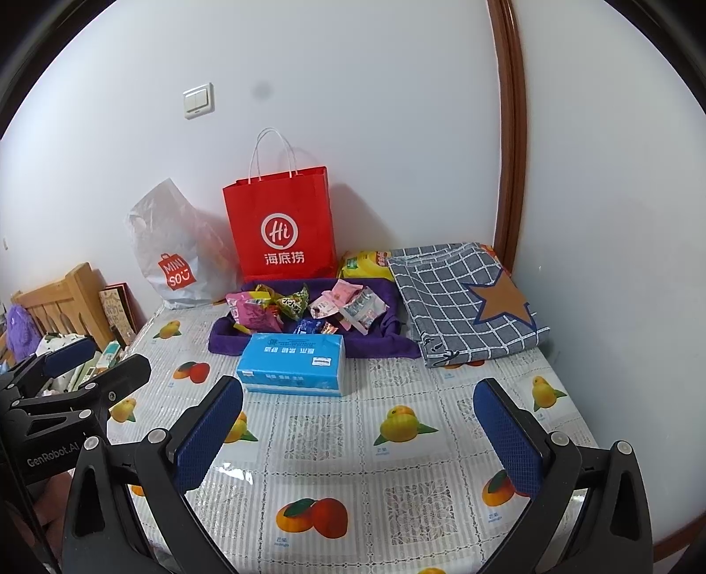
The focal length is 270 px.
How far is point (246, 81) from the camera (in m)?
0.460
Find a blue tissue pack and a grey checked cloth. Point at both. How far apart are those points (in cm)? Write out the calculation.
Blue tissue pack: at (283, 363), depth ≈ 37.3 cm
Grey checked cloth: at (432, 273), depth ≈ 61.2 cm
Offset in the image plane ≈ 31.9 cm
Depth offset = 61.2 - 37.3 = 23.9 cm
Total distance = √(offset in the image plane² + depth offset²) = √(31.9² + 23.9²) = 39.9 cm
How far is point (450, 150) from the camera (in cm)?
58.6
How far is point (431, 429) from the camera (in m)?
0.331
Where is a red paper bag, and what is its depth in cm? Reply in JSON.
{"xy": [278, 214], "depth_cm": 54.0}
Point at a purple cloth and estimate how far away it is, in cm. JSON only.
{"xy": [383, 341], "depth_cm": 43.9}
